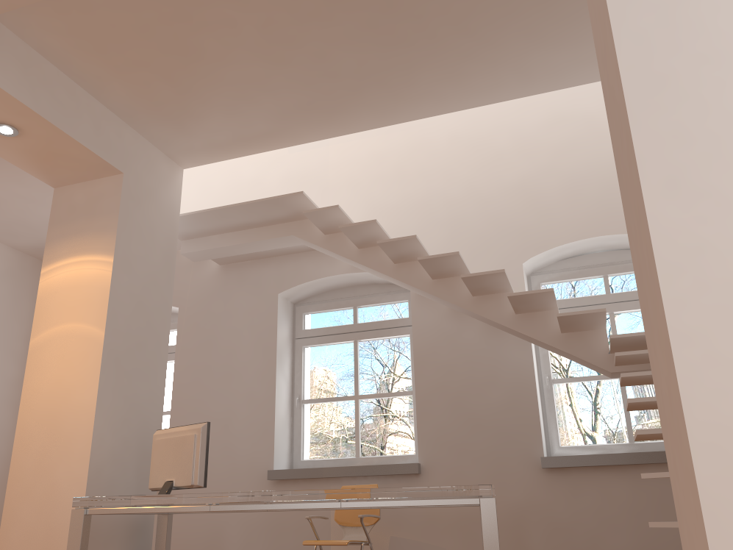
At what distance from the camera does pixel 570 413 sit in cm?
699

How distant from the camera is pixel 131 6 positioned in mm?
3741

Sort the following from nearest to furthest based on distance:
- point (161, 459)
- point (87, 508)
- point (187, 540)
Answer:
point (87, 508)
point (161, 459)
point (187, 540)

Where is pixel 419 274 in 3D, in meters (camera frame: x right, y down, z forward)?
(0.41, 0.00, 5.07)

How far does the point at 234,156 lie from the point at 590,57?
9.14 feet

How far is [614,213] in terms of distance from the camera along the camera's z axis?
5401 mm

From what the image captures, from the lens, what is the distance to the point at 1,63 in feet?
12.5

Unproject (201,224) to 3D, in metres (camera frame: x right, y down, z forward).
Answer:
(-1.43, -0.44, 5.64)

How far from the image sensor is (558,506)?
15.9 feet

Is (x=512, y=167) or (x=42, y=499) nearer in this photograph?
(x=42, y=499)

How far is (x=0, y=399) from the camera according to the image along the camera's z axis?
659cm

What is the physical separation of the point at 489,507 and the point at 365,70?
2809 millimetres

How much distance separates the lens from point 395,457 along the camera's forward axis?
5685mm

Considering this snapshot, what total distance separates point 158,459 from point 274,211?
7.37 feet

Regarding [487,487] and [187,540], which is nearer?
[487,487]

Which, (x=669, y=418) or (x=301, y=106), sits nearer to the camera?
(x=669, y=418)

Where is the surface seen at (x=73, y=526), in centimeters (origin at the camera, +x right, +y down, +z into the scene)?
(-156, 133, 346)

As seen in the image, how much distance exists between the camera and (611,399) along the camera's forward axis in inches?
272

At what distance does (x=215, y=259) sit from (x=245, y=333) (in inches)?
31.7

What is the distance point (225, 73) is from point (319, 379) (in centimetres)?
461

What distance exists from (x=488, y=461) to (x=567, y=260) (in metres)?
1.90

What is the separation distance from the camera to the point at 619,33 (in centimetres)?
152

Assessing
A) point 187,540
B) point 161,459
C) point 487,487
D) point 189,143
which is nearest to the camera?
point 487,487
